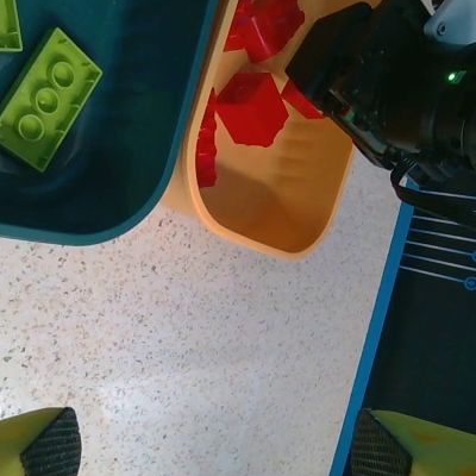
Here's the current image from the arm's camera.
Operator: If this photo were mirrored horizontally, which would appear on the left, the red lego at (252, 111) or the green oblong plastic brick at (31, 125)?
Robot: The red lego.
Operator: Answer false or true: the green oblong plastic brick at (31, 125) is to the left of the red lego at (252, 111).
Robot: True.
